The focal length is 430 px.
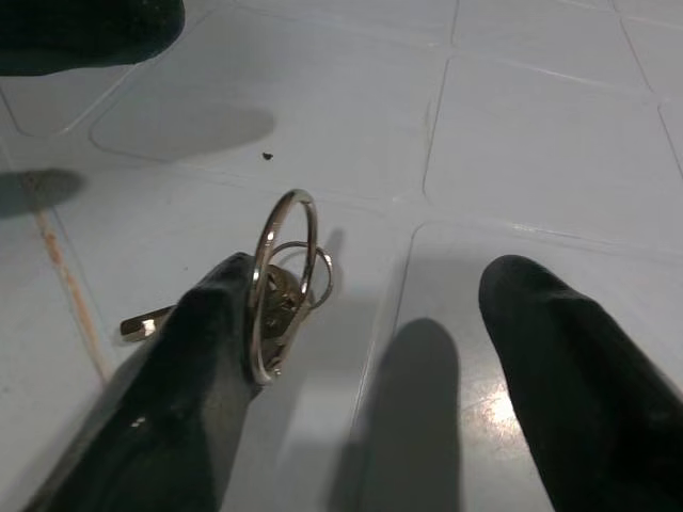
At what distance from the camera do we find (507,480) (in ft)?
0.299

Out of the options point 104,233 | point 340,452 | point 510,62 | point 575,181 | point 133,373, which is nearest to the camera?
point 133,373

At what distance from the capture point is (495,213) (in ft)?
0.454

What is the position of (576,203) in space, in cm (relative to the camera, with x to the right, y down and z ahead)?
(8.2, -1.6, 14.9)

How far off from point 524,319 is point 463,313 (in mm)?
36

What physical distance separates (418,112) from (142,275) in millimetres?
113

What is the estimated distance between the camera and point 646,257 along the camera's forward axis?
0.457 feet

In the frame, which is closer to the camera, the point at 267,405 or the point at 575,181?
the point at 267,405

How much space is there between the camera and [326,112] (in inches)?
6.14

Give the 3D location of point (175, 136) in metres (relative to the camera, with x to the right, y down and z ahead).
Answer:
(-0.054, -0.037, 0.142)

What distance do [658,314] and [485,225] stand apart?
55 mm

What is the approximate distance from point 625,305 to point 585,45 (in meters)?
0.171

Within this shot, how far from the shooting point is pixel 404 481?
0.296 ft

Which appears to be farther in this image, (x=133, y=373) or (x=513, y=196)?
(x=513, y=196)

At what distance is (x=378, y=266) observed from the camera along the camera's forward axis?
0.121 m

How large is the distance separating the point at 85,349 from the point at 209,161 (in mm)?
66

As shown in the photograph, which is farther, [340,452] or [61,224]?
[61,224]

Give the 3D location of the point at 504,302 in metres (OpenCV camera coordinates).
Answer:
(0.033, 0.011, 0.087)

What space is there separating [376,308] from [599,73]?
187mm

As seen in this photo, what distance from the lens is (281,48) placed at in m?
0.176

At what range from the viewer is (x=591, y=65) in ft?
0.715

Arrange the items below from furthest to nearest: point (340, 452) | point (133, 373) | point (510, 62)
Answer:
point (510, 62) → point (340, 452) → point (133, 373)

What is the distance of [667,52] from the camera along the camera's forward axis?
247 mm
